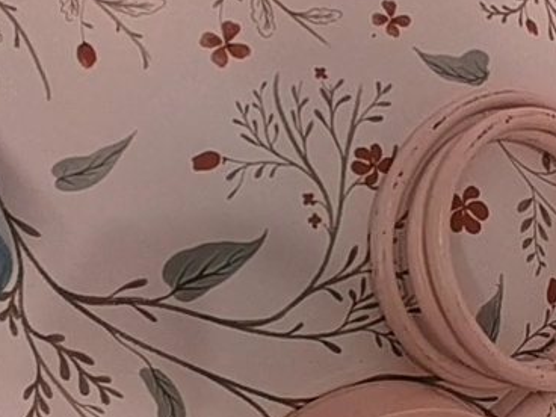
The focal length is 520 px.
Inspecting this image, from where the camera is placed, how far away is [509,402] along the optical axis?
0.533ft

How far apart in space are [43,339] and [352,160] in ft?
0.353

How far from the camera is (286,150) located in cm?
15.3

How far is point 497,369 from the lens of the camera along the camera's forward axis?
0.144 meters

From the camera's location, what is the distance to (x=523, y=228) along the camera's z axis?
0.165 metres

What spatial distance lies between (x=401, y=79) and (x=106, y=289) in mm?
111

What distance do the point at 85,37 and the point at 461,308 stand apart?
0.141 metres

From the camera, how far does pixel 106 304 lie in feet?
0.469

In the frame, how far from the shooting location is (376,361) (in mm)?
155

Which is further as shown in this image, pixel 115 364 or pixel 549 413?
pixel 549 413

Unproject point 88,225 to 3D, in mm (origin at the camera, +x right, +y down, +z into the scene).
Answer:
(-55, 4, 143)

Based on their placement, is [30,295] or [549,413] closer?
[30,295]

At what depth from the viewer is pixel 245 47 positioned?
152 mm

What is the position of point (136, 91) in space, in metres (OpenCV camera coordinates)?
(-0.042, -0.034, 0.146)

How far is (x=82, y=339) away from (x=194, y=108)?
2.93 inches

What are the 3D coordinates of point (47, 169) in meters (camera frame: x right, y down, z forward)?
(-0.068, -0.012, 0.141)

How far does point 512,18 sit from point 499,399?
0.140 metres

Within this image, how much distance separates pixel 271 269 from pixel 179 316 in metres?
0.030

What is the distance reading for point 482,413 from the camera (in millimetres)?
160

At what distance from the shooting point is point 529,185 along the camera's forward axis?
0.166m
